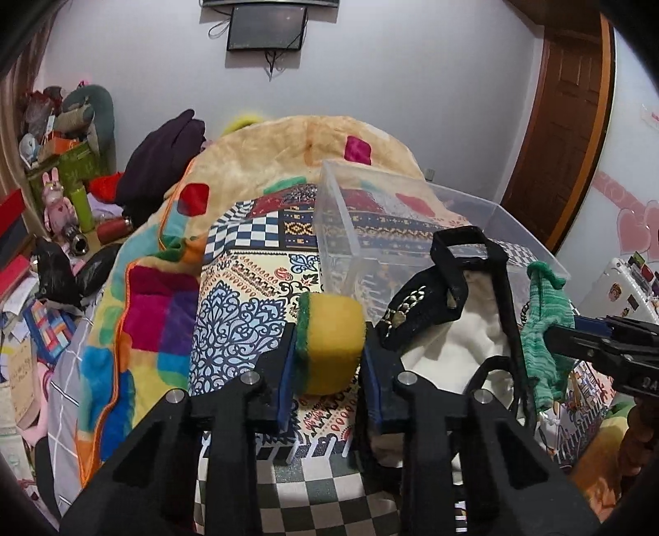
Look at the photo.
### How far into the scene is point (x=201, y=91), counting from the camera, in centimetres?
around 103.2 cm

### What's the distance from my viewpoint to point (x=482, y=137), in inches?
around 60.8 in

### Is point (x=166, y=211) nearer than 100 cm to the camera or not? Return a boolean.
true

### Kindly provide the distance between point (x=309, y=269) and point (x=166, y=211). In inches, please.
around 16.9 in

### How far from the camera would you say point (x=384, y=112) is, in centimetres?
around 135.0 cm

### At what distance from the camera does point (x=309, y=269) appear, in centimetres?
around 22.7 cm

